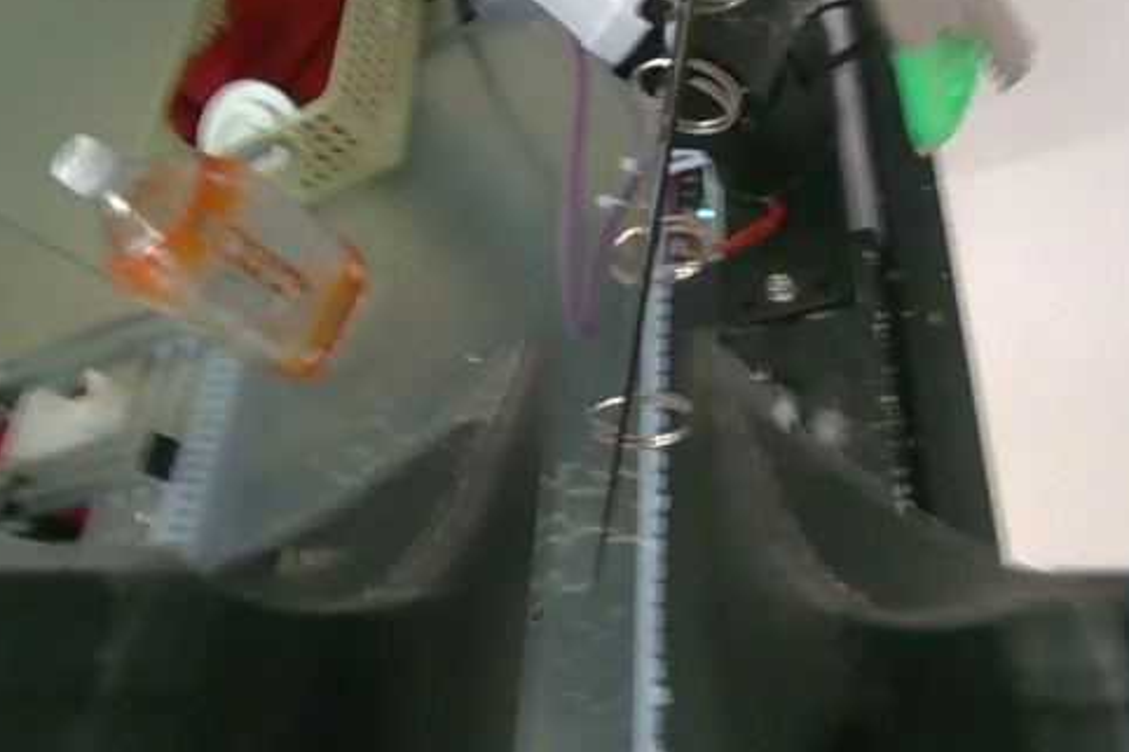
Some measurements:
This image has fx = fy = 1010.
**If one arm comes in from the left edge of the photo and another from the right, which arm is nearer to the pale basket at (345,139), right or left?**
left

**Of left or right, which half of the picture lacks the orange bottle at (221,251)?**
right

